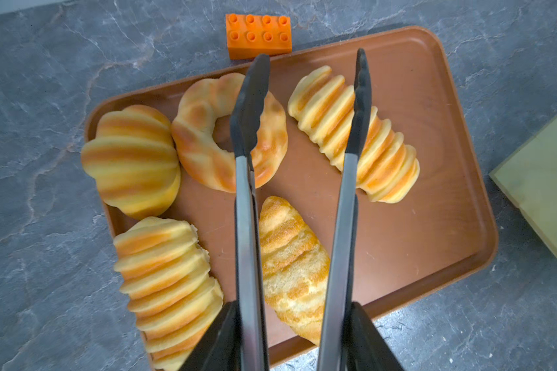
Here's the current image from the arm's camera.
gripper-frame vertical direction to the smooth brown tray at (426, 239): Down
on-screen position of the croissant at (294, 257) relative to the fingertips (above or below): Above
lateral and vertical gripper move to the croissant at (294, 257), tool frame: Right by 4 millimeters, then down by 43 millimeters
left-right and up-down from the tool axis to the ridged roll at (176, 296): Left by 88 millimeters, then down by 58 millimeters
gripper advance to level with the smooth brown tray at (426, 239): 139 millimeters
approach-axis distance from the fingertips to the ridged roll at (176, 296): 58 millimeters
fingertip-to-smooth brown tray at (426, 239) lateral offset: Right by 156 millimeters
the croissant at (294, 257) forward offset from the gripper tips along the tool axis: 82 millimeters
